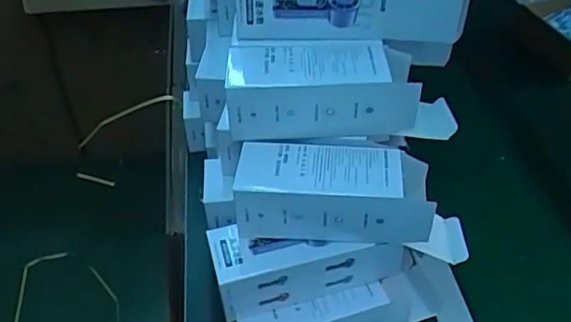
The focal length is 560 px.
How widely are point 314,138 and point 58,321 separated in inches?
57.35

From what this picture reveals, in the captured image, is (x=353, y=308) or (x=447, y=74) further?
(x=447, y=74)

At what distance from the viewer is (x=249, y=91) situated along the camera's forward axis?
53.5 cm

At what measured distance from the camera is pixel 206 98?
2.296ft

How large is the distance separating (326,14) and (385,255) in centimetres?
25.7

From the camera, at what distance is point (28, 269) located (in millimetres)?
1646

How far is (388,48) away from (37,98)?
156.1 cm

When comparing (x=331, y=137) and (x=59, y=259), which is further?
(x=59, y=259)

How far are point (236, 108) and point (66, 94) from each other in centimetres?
141.3

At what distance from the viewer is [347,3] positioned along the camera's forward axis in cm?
56.9

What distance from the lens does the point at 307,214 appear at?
1.787ft

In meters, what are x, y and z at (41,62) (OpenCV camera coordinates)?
(-0.755, -0.304, 1.719)

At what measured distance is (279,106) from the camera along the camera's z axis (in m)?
0.549

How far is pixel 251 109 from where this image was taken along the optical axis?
1.816ft

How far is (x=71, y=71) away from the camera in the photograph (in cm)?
172.3

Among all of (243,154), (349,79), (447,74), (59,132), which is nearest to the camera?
(349,79)

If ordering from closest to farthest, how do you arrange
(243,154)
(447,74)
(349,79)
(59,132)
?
(349,79) → (243,154) → (447,74) → (59,132)

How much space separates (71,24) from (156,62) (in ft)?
0.854

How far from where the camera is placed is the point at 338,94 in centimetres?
54.4

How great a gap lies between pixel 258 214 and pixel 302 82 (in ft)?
0.446

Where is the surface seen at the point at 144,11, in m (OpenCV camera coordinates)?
(-0.378, -0.401, 1.496)

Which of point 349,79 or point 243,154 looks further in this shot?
point 243,154

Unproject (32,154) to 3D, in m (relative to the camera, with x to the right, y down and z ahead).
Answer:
(-0.939, -0.022, 2.061)
